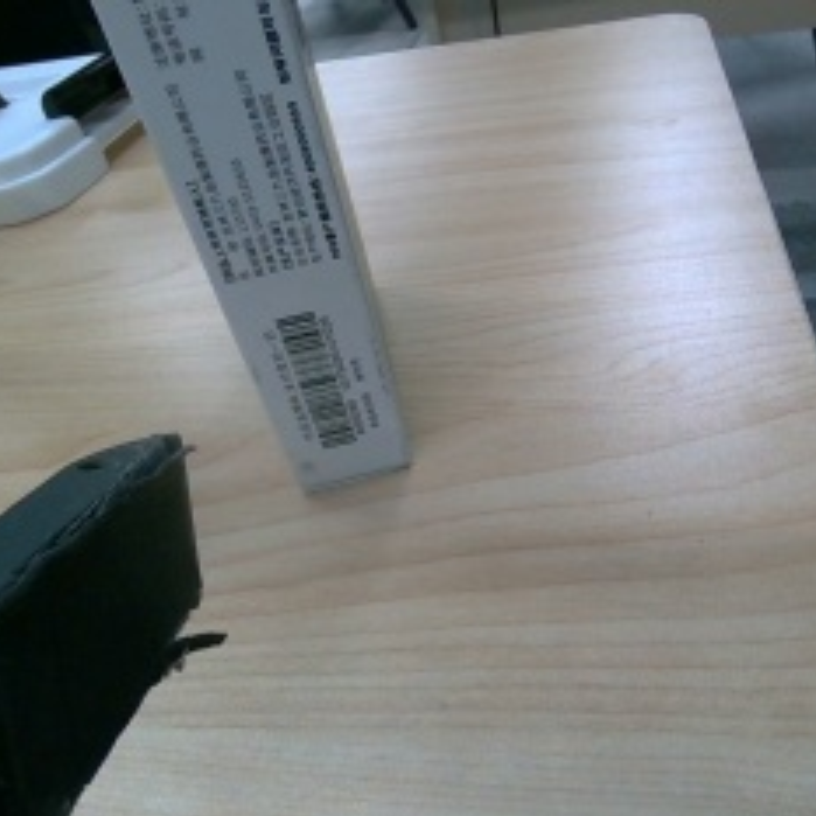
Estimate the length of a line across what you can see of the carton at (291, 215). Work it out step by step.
True size: about 2.9 cm
Endpoints: (202, 254), (347, 192)
Size in the image = sqrt((347 - 202)^2 + (254 - 192)^2) = 158 px
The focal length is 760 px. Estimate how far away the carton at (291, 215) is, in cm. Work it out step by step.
Distance = focal length * true size / size in the image = 760 * 2.9 / 158 = 13.9 cm
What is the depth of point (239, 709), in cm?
14.4
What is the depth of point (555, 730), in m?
0.132
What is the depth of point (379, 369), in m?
0.167
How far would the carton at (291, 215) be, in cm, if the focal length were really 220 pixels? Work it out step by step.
Distance = focal length * true size / size in the image = 220 * 2.9 / 158 = 4.0 cm
